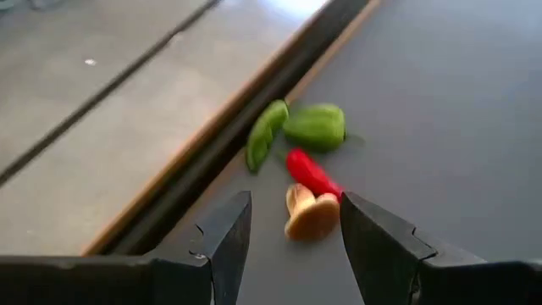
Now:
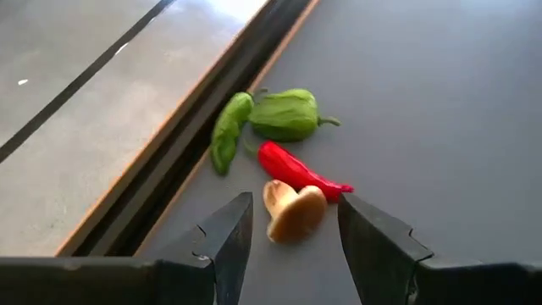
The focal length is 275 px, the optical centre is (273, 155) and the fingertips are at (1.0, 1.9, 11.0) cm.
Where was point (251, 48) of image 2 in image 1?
[302, 52]
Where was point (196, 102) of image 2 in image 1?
[237, 104]
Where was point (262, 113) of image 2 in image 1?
[294, 123]
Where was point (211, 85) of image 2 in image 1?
[253, 90]
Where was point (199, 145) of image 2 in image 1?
[236, 145]
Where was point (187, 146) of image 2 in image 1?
[226, 145]
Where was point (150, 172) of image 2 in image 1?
[190, 166]
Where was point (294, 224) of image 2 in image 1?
[309, 226]
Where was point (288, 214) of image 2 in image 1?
[304, 216]
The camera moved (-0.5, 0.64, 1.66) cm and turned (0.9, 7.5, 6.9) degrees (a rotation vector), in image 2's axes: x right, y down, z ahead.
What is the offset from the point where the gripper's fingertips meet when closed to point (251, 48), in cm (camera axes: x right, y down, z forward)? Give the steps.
Same point in image 1: (302, 52)
Lens distortion: small
Without the rotation = (302, 52) rotated by (-0.9, -7.5, -6.9) degrees = (254, 57)
Parallax in y = 57 − 48 = 9 px, too small to triangulate
Depth by eye ≈ 18.3 cm
Right of the camera = (x − centre x) × depth ÷ focal length = (251 − 273) × 18.3 ÷ 275 = -1.5 cm
Down from the camera = (y − centre y) × depth ÷ focal length = (48 − 155) × 18.3 ÷ 275 = -7.1 cm
Offset = (right, down, depth) − fingertips = (-1.5, -7.1, 18.3) − (1.0, 1.9, 11.0) = (-2.5, -9.0, 7.3) cm
Is that point where the fingertips would close? no
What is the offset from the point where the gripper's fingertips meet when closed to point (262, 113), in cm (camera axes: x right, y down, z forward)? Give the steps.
Same point in image 1: (294, 123)
Lens distortion: small
Without the rotation = (294, 123) rotated by (-0.9, -7.5, -6.9) degrees = (254, 127)
Parallax in y = 127 − 113 = 14 px
Pixels from centre = 127 − 155 = -28 px
Depth = (focal length × move down − pixels from centre × move ahead) ÷ parallax = (275 × 0.64 − (-28) × 1.66) ÷ 14 = (176 − (-46.48)) ÷ 14 = 222.48 ÷ 14 = 15.9 cm
Right of the camera = (x − centre x) × depth ÷ focal length = (262 − 273) × 15.9 ÷ 275 = -0.6 cm
Down from the camera = (y − centre y) × depth ÷ focal length = (113 − 155) × 15.9 ÷ 275 = -2.4 cm
Offset = (right, down, depth) − fingertips = (-0.6, -2.4, 15.9) − (1.0, 1.9, 11.0) = (-1.6, -4.3, 4.9) cm
Is that point where the fingertips would close? no
